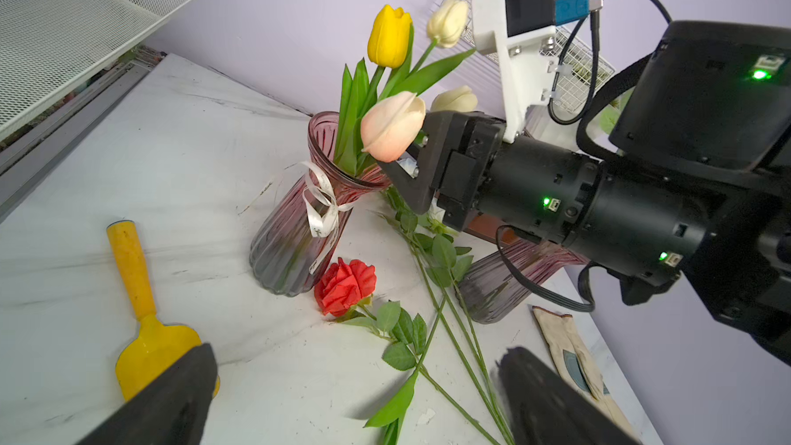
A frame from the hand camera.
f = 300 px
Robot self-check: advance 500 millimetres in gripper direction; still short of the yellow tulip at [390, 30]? no
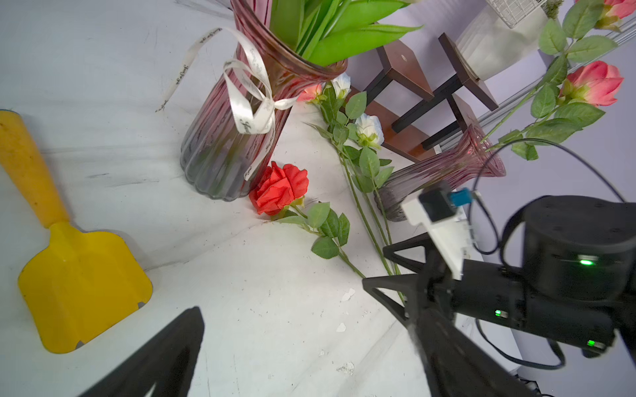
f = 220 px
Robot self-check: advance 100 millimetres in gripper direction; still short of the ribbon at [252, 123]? no
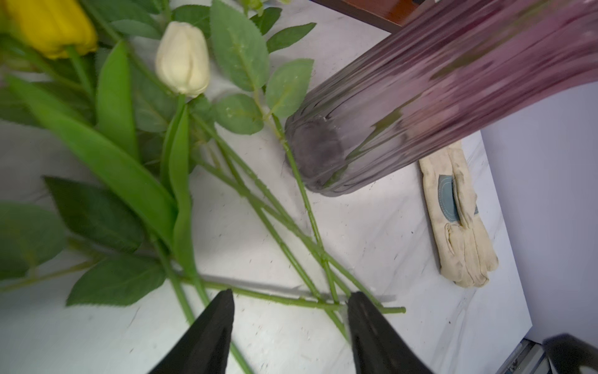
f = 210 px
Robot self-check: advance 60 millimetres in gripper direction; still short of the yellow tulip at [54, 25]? yes
